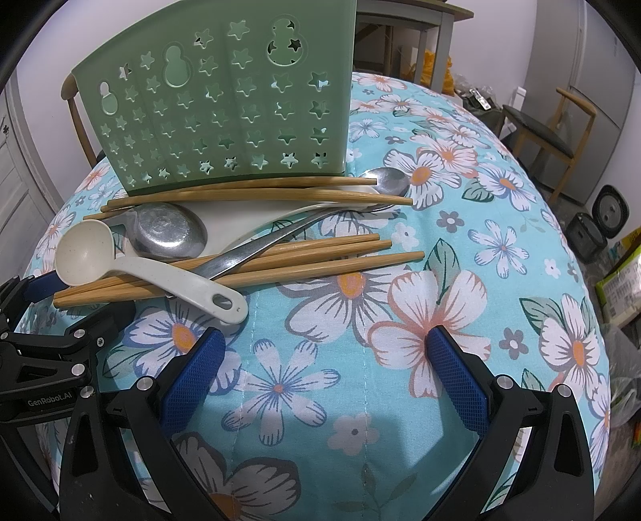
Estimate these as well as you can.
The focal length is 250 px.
pixel (445, 350) depth value = 8.6cm
excess range of pixel (396, 325) relative to pixel (345, 442) = 3.3cm
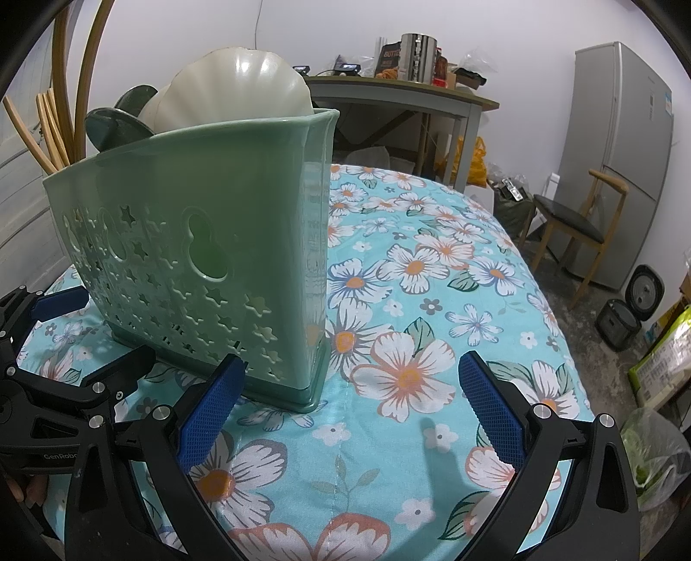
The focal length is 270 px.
pixel (548, 135) depth value = 131.8cm
excess range of pixel (524, 251) relative to pixel (432, 264) = 127.5cm
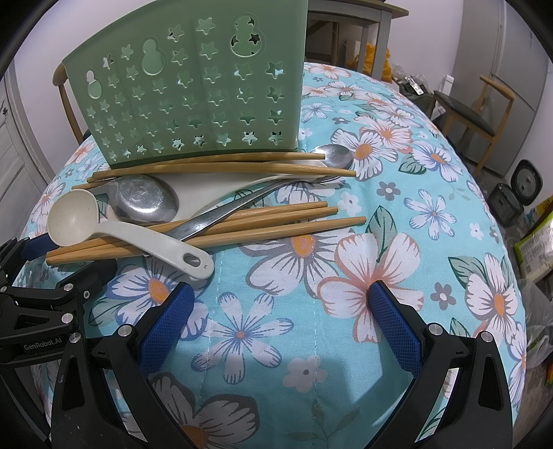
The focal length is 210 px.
pixel (272, 54) depth value = 8.9cm
excess range of pixel (388, 96) relative to pixel (279, 162) = 12.6cm
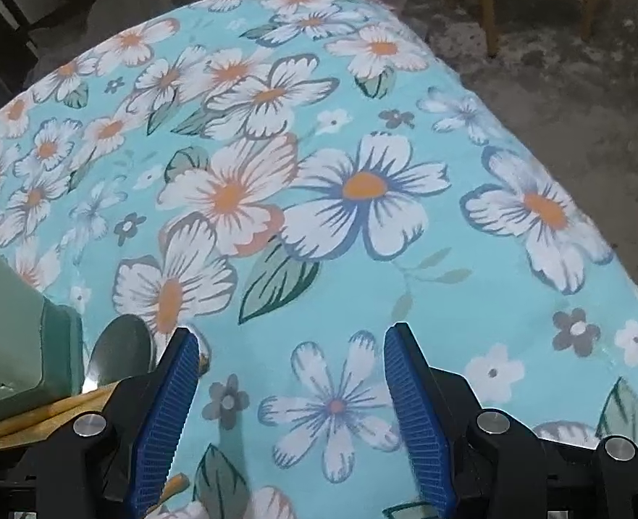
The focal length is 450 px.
pixel (466, 457) depth value = 7.4cm
